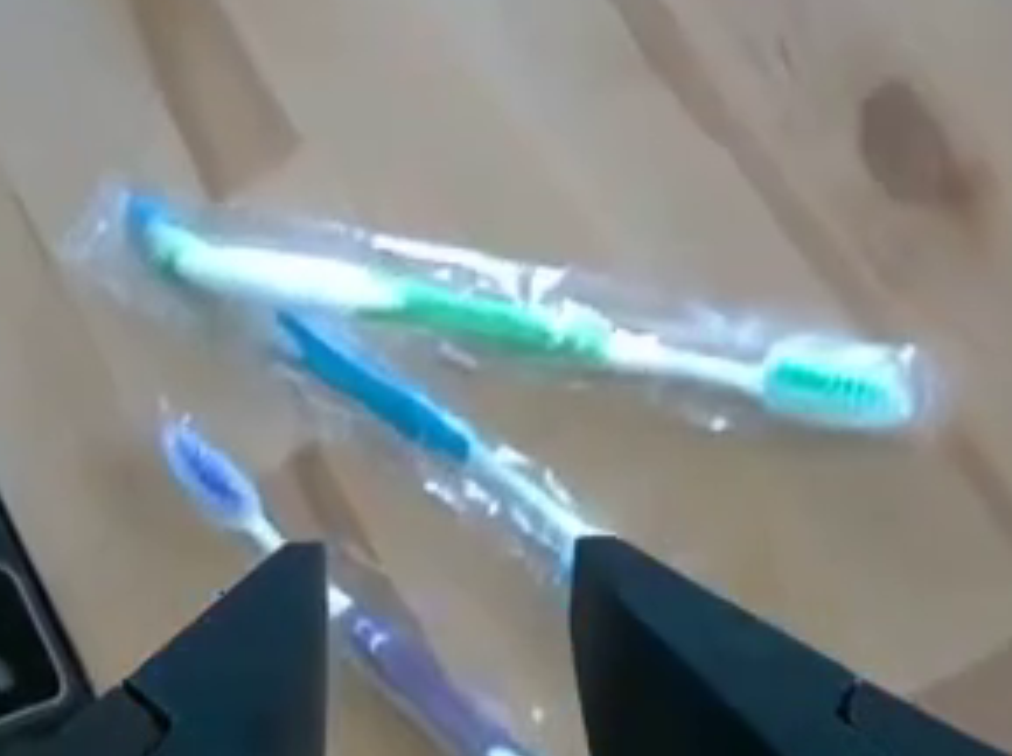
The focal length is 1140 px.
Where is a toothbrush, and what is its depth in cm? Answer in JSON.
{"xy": [831, 383], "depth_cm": 24.5}
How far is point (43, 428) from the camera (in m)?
0.326
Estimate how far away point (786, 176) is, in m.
0.256
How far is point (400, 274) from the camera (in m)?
0.287
